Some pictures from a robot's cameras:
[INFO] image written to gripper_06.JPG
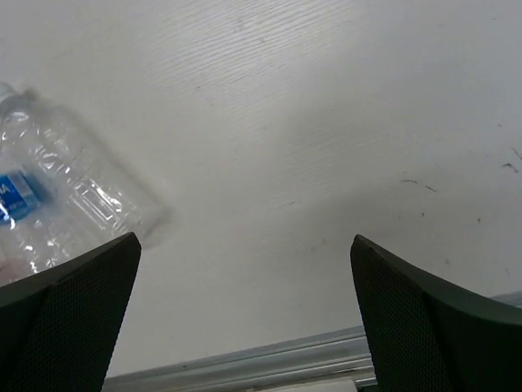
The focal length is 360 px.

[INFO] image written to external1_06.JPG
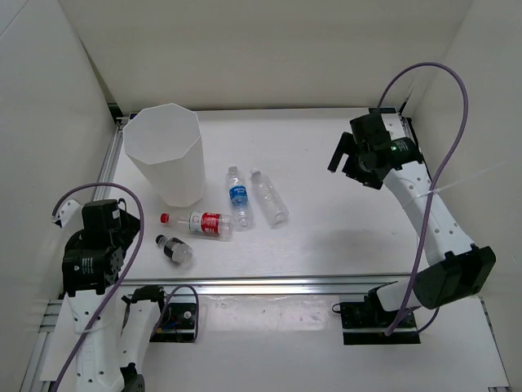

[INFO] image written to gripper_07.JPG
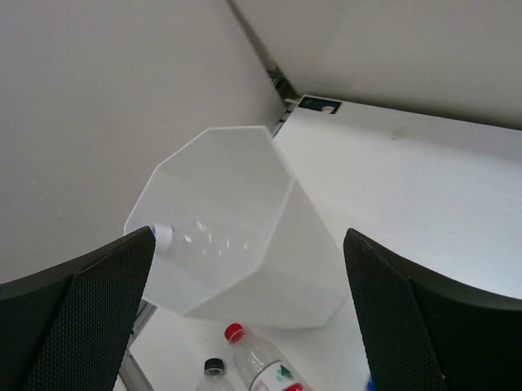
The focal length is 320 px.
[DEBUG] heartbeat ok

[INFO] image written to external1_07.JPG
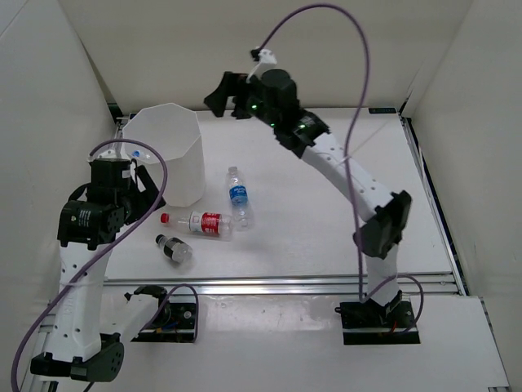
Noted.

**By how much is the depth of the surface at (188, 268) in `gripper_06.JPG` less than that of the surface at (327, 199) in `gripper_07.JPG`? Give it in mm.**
193 mm.

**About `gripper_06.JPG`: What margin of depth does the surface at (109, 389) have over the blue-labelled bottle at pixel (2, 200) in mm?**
121 mm.

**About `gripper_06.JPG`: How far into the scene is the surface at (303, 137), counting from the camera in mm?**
347 mm.

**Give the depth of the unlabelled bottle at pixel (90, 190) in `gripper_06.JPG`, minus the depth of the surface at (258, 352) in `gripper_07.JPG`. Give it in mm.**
-84 mm.

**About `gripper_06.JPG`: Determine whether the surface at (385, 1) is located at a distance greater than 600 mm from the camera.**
No.

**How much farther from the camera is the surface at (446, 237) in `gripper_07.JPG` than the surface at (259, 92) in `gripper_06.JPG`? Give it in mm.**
125 mm.

